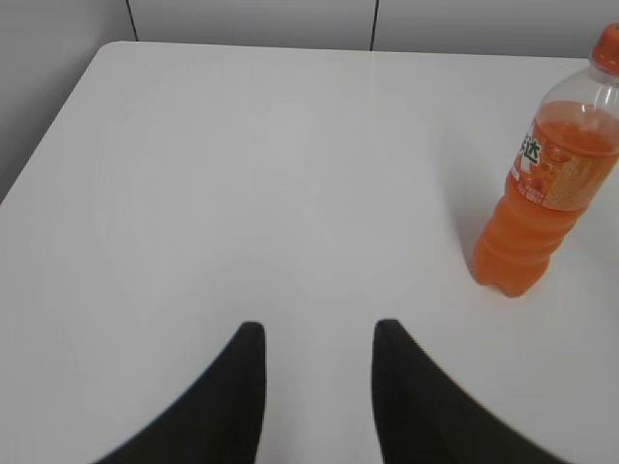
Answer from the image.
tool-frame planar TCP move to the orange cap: right: 6.9 in, up: 2.5 in
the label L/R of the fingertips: right
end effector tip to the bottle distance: 10.5 in
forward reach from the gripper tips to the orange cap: 8.2 in
